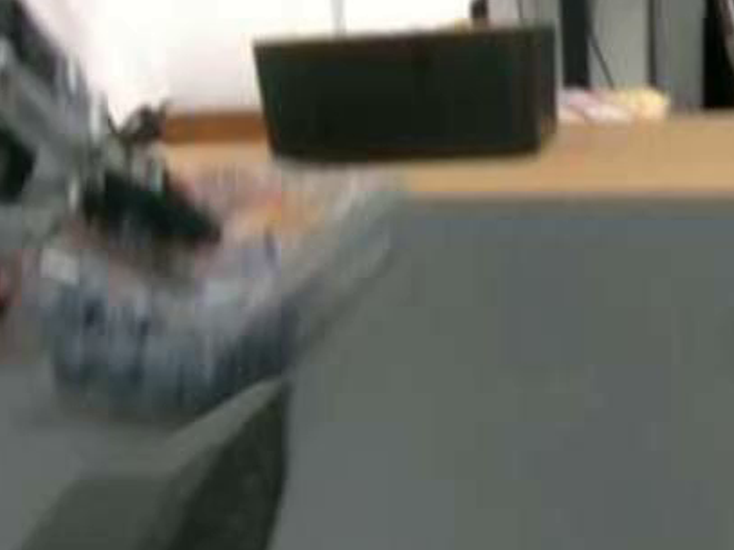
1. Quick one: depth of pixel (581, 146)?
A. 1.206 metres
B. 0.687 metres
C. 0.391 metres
B. 0.687 metres
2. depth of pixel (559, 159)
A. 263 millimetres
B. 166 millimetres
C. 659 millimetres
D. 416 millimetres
C. 659 millimetres
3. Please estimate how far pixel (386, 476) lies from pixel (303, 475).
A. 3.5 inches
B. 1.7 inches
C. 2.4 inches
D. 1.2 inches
D. 1.2 inches
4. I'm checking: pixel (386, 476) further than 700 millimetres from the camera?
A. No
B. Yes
A. No
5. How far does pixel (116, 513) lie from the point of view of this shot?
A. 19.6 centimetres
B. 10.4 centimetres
B. 10.4 centimetres
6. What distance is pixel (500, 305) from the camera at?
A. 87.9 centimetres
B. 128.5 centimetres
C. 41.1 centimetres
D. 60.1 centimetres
C. 41.1 centimetres
